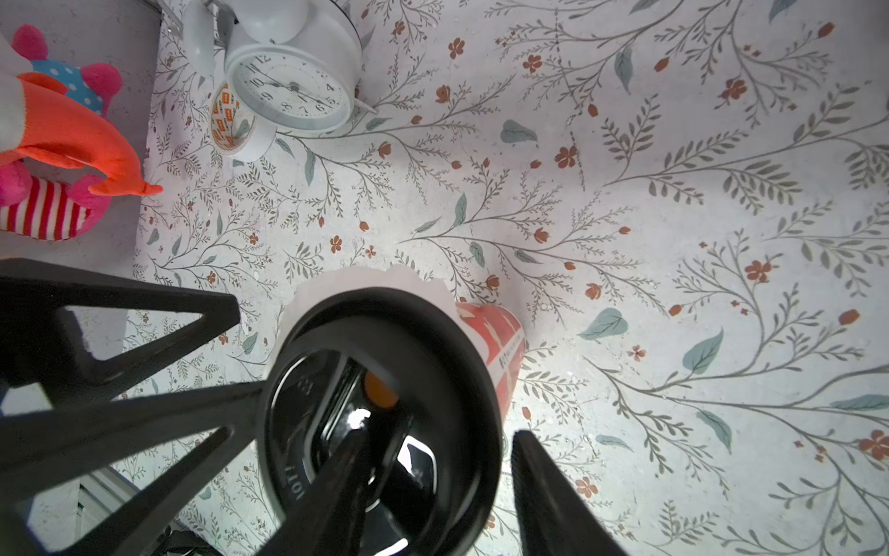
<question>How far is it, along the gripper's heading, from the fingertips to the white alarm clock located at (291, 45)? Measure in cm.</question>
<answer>about 21.0 cm</answer>
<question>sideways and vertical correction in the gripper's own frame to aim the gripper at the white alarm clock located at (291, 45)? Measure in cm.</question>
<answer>11.2 cm to the left, 12.5 cm up</answer>
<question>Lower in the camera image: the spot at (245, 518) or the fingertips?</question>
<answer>the spot at (245, 518)</answer>
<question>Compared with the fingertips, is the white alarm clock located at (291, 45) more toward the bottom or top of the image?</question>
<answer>top</answer>
